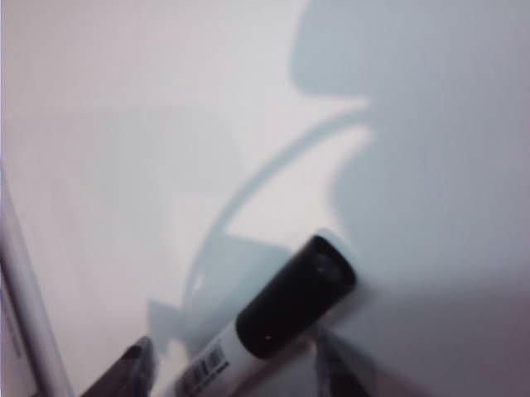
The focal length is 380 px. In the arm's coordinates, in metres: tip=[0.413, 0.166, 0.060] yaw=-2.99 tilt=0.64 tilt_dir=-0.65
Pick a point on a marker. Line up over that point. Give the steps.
Marker: pixel (317, 276)
Spot straight below the gripper: (245, 335)
Offset right in the picture: about 0.019 m
Offset up in the picture: about 0.019 m
Picture right, in the arm's axes = (cos(yaw), sin(yaw)) = (cos(-2.99), sin(-2.99)) = (-0.989, -0.151)
Picture up, in the arm's axes = (-sin(yaw), cos(yaw)) = (0.151, -0.989)
Move = offset right * picture right + offset up * picture up = 0.019 * (-0.989, -0.151) + 0.019 * (0.151, -0.989) = (-0.016, -0.022) m
Target = tip + move = (0.413, 0.166) + (-0.016, -0.022) = (0.397, 0.144) m
Distance to move = sqrt((-0.016)^2 + (-0.022)^2) = 0.027 m
Lined up already (within 0.02 m)? 0.027 >= 0.02, so no
